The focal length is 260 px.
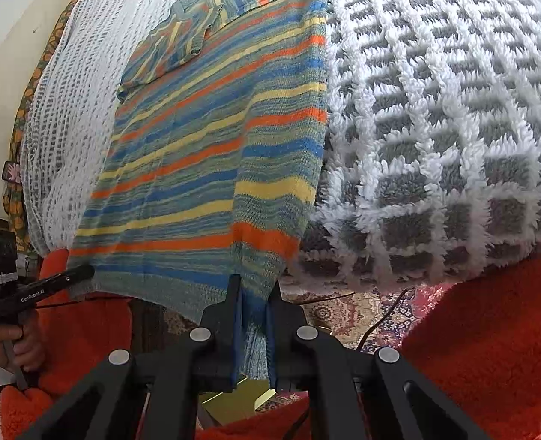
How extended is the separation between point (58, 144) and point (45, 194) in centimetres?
15.9

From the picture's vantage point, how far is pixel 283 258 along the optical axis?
11.7 centimetres

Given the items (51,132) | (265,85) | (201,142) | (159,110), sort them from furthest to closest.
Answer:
1. (51,132)
2. (159,110)
3. (201,142)
4. (265,85)

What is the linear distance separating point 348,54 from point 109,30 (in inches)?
37.16

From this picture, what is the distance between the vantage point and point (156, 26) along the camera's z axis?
0.382m

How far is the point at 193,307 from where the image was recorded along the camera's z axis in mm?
160

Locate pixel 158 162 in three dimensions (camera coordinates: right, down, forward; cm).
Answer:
(-11.3, -5.8, 24.6)

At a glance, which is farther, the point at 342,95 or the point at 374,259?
the point at 342,95

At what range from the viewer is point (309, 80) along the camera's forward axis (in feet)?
0.496

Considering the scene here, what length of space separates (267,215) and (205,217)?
7.3 centimetres

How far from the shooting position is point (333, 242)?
13.7cm

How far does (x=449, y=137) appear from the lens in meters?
0.105

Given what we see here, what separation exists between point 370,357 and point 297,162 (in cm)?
9.3

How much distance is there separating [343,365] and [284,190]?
85 millimetres

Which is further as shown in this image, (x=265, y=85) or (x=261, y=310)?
(x=265, y=85)

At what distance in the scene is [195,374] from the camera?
0.065 m

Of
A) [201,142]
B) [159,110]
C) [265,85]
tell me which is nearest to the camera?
[265,85]

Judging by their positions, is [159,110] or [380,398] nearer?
[380,398]

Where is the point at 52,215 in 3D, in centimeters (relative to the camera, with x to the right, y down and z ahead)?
(-58.1, -0.8, 53.1)

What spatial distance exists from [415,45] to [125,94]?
433 millimetres

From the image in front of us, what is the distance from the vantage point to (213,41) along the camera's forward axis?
251mm

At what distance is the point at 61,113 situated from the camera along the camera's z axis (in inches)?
22.90

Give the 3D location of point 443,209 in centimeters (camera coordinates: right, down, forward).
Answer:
(8.1, -0.5, 10.4)
